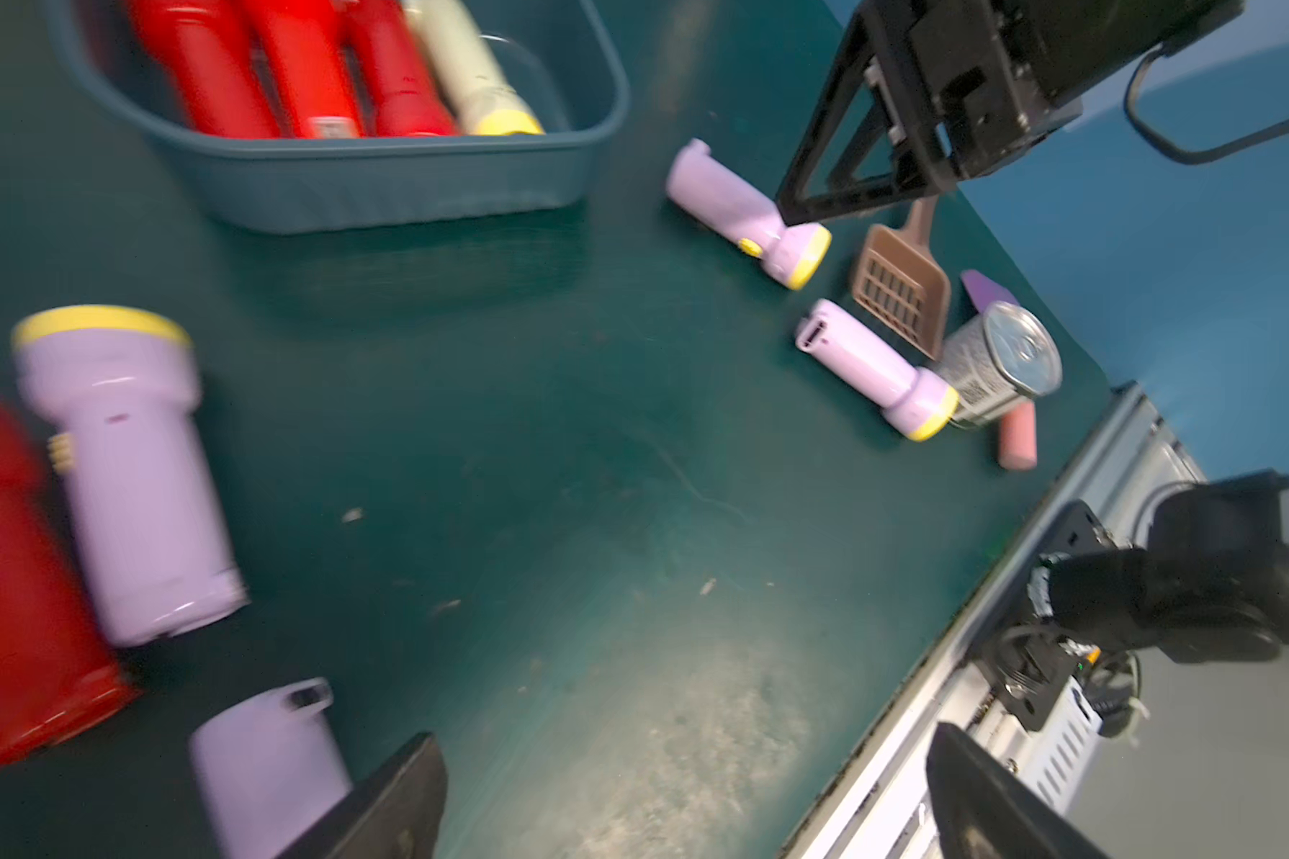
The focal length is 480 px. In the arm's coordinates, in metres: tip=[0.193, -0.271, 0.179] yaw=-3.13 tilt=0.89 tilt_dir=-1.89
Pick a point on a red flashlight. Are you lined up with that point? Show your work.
Red flashlight: at (194, 35)
Where the gripper would land, going straight down: (561, 670)
Offset right in the picture ≈ -0.198 m
Offset up in the picture ≈ 0.263 m
Picture right, in the arm's axes = (cos(yaw), sin(yaw)) = (cos(-3.13), sin(-3.13)) = (-1.000, -0.012)
Picture up, in the arm's axes = (-sin(yaw), cos(yaw)) = (0.012, -1.000)
Move = offset right × picture right + offset up × picture up = -0.198 × (-1.000, -0.012) + 0.263 × (0.012, -1.000) = (0.201, -0.261) m
New position = tip + move = (0.193, -0.271) + (0.201, -0.261) = (0.394, -0.532) m
Distance to move = √(0.201² + (-0.261)²) = 0.329 m
Lined up (within 0.02 m)? 0.329 ≥ 0.02, so no
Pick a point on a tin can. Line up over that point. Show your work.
Tin can: at (1001, 359)
Where the gripper would land, going straight down: (561, 670)
Offset right in the picture ≈ 0.277 m
Offset up in the picture ≈ 0.184 m
Picture right, in the arm's axes = (cos(yaw), sin(yaw)) = (cos(-3.13), sin(-3.13)) = (-1.000, -0.012)
Picture up, in the arm's axes = (-sin(yaw), cos(yaw)) = (0.012, -1.000)
Move = offset right × picture right + offset up × picture up = 0.277 × (-1.000, -0.012) + 0.184 × (0.012, -1.000) = (-0.275, -0.187) m
New position = tip + move = (0.193, -0.271) + (-0.275, -0.187) = (-0.082, -0.458) m
Distance to move = √((-0.275)² + (-0.187)²) = 0.333 m
Lined up to begin with (within 0.02 m)? 0.333 ≥ 0.02, so no
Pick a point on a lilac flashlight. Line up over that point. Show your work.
Lilac flashlight: at (914, 395)
Where the gripper would land, going straight down: (561, 670)
Offset right in the picture ≈ 0.224 m
Offset up in the picture ≈ 0.161 m
Picture right, in the arm's axes = (cos(yaw), sin(yaw)) = (cos(-3.13), sin(-3.13)) = (-1.000, -0.012)
Picture up, in the arm's axes = (-sin(yaw), cos(yaw)) = (0.012, -1.000)
Move = offset right × picture right + offset up × picture up = 0.224 × (-1.000, -0.012) + 0.161 × (0.012, -1.000) = (-0.222, -0.164) m
New position = tip + move = (0.193, -0.271) + (-0.222, -0.164) = (-0.029, -0.435) m
Distance to move = √((-0.222)² + (-0.164)²) = 0.276 m
Lined up to begin with (within 0.02 m)? 0.276 ≥ 0.02, so no
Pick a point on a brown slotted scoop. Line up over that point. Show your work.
Brown slotted scoop: at (900, 284)
Where the gripper would land, going straight down: (561, 670)
Offset right in the picture ≈ 0.250 m
Offset up in the picture ≈ 0.269 m
Picture right, in the arm's axes = (cos(yaw), sin(yaw)) = (cos(-3.13), sin(-3.13)) = (-1.000, -0.012)
Picture up, in the arm's axes = (-sin(yaw), cos(yaw)) = (0.012, -1.000)
Move = offset right × picture right + offset up × picture up = 0.250 × (-1.000, -0.012) + 0.269 × (0.012, -1.000) = (-0.247, -0.272) m
New position = tip + move = (0.193, -0.271) + (-0.247, -0.272) = (-0.054, -0.543) m
Distance to move = √((-0.247)² + (-0.272)²) = 0.367 m
Lined up to begin with (within 0.02 m)? 0.367 ≥ 0.02, so no
